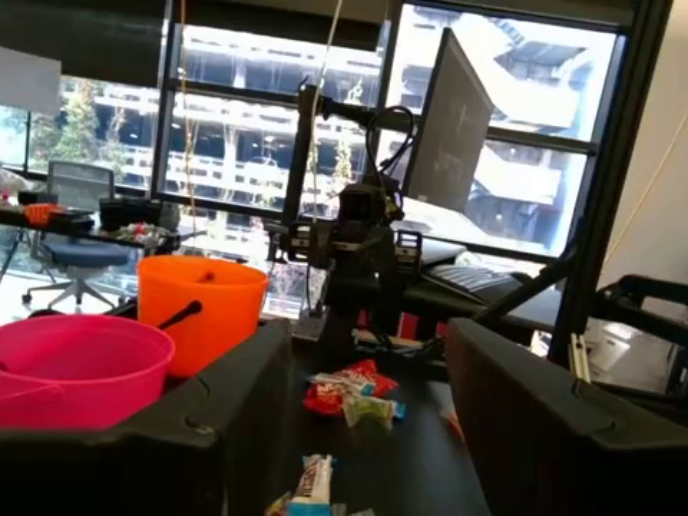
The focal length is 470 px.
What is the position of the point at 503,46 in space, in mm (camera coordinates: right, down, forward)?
(1086, -1445, 3245)

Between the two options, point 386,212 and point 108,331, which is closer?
point 108,331

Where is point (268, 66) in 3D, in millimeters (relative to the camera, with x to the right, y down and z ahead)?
(-535, -1347, 3243)

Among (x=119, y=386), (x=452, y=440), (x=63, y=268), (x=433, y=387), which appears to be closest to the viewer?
(x=119, y=386)

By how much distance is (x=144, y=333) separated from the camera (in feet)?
1.386

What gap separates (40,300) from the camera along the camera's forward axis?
10.110 feet

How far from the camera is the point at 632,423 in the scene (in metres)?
0.063

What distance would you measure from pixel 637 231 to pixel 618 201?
2839 mm

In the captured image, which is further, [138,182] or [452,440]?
[138,182]

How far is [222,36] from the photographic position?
3.209 meters

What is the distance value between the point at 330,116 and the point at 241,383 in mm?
1295

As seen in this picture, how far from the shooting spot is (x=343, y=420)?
1.810 ft

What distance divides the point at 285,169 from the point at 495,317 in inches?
110.71

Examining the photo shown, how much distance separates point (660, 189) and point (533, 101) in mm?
988

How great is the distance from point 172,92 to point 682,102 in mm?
3354

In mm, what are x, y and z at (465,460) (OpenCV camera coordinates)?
(133, 224, 518)

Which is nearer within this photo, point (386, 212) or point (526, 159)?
point (386, 212)

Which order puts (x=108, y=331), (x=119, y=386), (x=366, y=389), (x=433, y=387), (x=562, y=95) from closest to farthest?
(x=119, y=386), (x=108, y=331), (x=366, y=389), (x=433, y=387), (x=562, y=95)

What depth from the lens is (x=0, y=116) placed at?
3.203 meters

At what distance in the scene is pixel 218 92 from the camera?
3280mm

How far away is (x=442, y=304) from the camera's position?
107.9cm

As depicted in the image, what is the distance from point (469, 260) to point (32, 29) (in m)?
3.408

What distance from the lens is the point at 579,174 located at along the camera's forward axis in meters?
3.404
